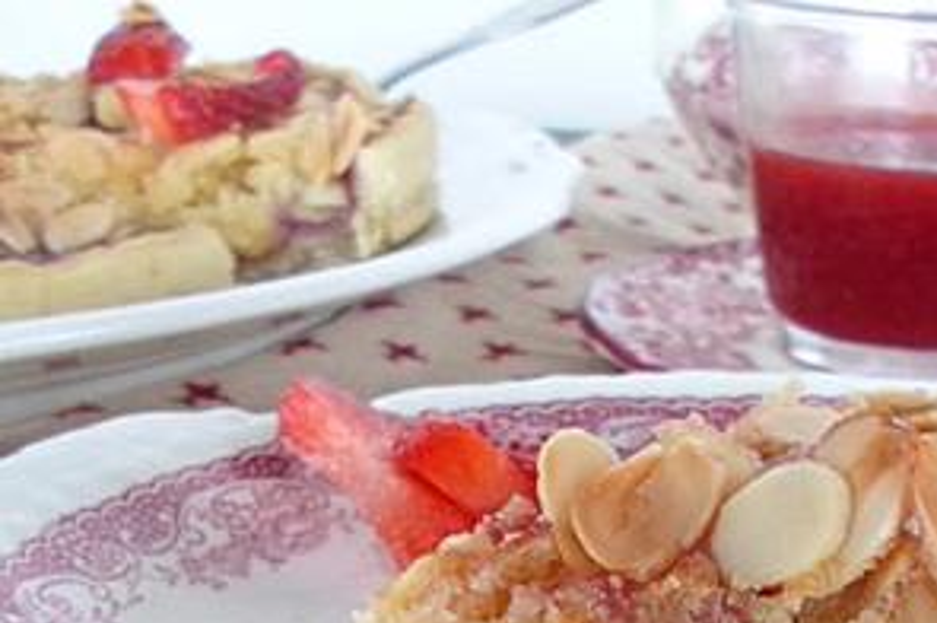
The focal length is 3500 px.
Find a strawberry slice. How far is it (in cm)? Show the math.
Pixel: (366, 468)
Endpoints: (290, 386), (439, 541)
Apparent size = sqrt((439 - 290)^2 + (541 - 386)^2) = 215 px
Actual size: about 2.7 cm
Depth = focal length * actual size / apparent size = 3500 * 2.7 / 215 = 44.0 cm
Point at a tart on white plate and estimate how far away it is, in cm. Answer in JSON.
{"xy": [805, 615], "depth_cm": 38.3}
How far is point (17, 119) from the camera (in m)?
0.605
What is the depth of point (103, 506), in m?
0.421
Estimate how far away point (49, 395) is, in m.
0.506
